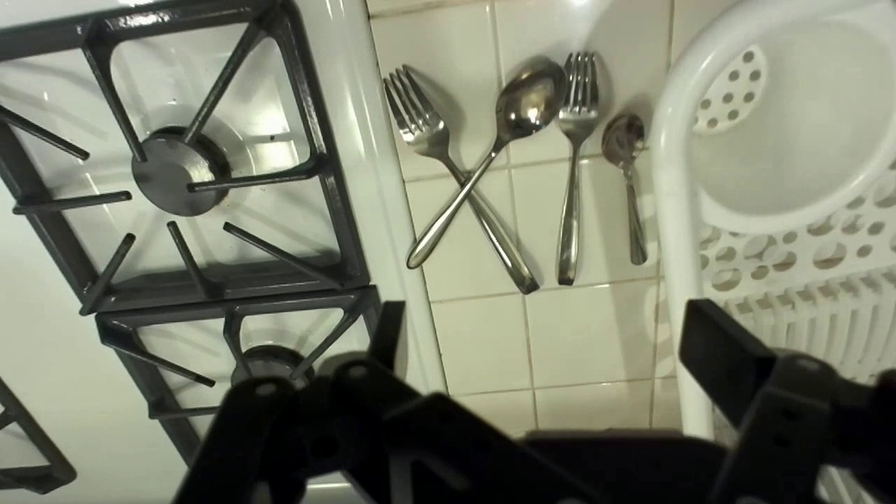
Would the tile make it through a 6.6 inches-wide passage? Yes
